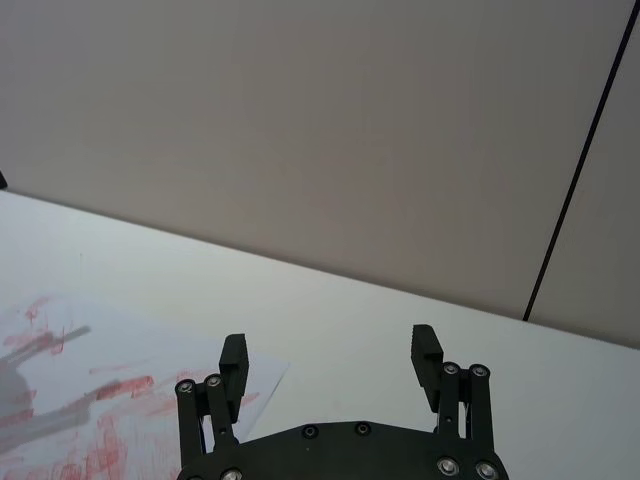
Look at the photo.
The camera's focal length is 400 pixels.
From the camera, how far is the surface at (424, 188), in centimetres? 37.5
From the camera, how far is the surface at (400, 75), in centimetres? 33.7
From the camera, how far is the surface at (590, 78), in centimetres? 28.7
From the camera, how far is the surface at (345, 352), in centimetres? 35.7
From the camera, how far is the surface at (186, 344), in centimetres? 36.0
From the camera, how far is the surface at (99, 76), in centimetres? 46.3
